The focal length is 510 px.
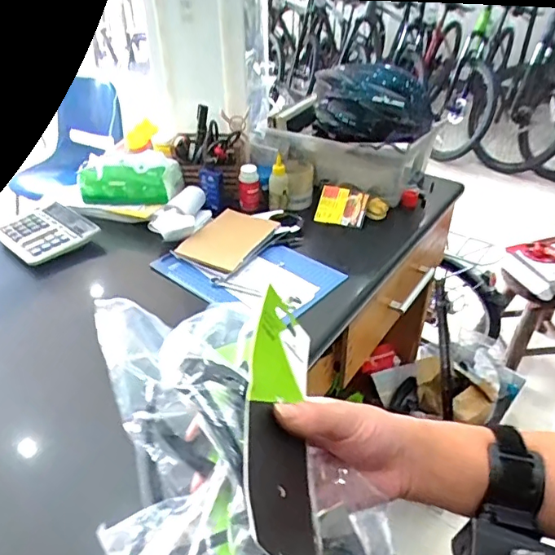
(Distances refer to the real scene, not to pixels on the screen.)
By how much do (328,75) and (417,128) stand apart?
9.00 inches

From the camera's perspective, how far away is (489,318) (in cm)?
179.9

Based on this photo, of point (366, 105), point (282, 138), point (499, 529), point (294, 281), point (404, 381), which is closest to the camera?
point (499, 529)

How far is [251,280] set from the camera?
93.9 cm

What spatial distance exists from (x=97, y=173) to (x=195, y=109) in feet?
0.850

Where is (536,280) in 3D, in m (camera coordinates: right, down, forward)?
(0.898, 0.011, 1.762)

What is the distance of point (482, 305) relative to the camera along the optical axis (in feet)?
5.798

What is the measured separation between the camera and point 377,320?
4.729ft

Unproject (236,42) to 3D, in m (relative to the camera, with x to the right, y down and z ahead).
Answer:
(-0.086, -0.494, 1.075)

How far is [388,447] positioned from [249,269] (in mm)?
627

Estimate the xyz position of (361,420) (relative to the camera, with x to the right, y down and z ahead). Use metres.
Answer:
(0.057, 0.096, 0.343)

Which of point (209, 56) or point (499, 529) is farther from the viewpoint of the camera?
point (209, 56)

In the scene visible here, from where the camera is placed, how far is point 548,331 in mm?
2144

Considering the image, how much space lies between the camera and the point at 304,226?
1117 mm

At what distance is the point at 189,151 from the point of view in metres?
1.165

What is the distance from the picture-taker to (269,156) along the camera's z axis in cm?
117.1

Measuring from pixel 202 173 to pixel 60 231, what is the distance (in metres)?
0.318

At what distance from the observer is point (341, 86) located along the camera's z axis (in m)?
1.085

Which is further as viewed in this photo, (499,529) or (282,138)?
(282,138)

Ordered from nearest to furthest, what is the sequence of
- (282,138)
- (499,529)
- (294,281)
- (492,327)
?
1. (499,529)
2. (294,281)
3. (282,138)
4. (492,327)

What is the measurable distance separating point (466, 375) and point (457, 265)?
359mm

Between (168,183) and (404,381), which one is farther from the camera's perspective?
(404,381)

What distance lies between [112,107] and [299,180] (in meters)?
1.557
